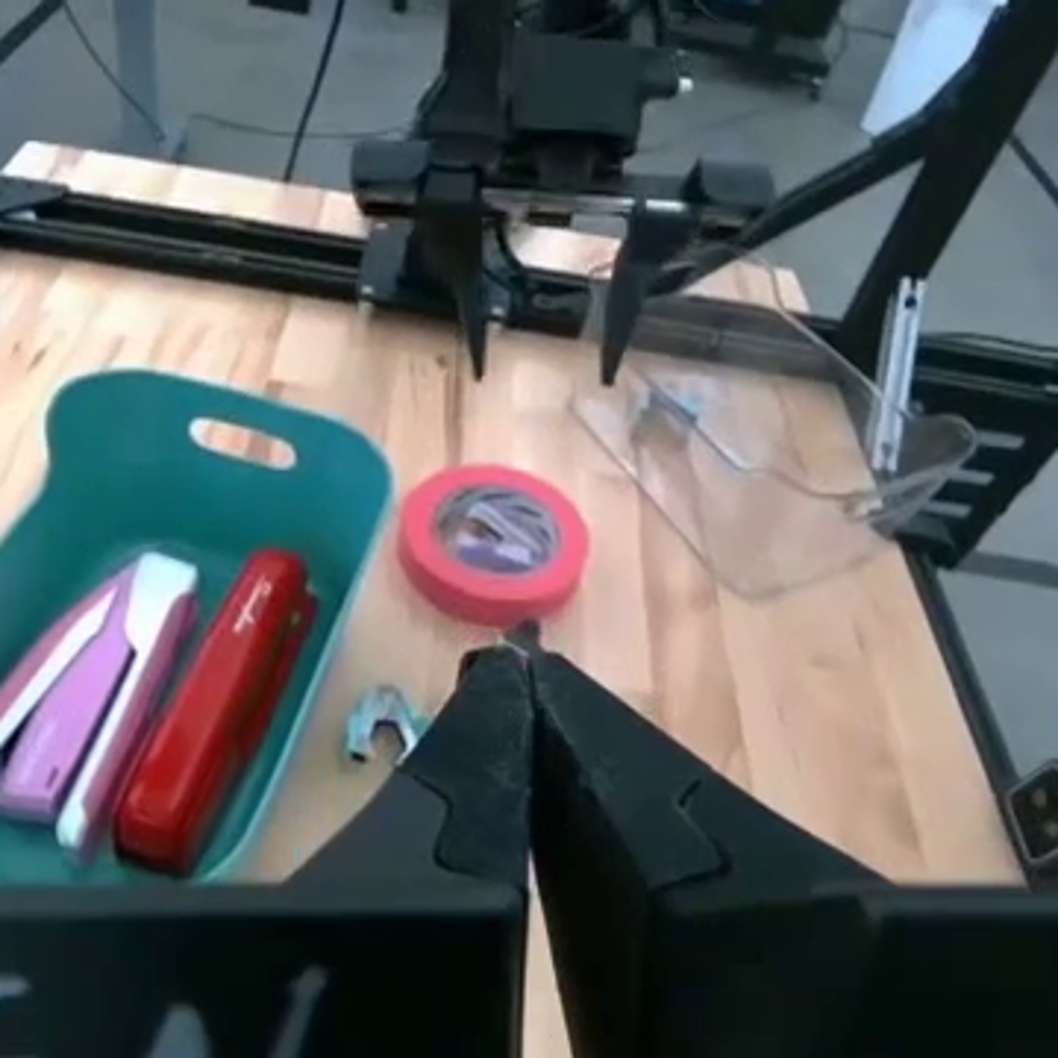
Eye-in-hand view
If someone who confuses left with right were asked to point at the object on the right here, which would they point at, the pink stapler at (72, 703) or the red tape roll?
=> the pink stapler
Dragging the pink stapler at (72, 703) to the right in the image: away from the centre or toward the centre?
=> toward the centre
Scanning the photo bottom row first and moving up, which gets encountered later, the red tape roll or the red stapler at (204, 745)?
=> the red tape roll
Were the red tape roll swapped with the red stapler at (204, 745), would the red tape roll move toward the left side of the frame?
=> yes
If the two vertical halves of the frame changed places, would the red stapler at (204, 745) be found to the right of the centre line?
=> yes
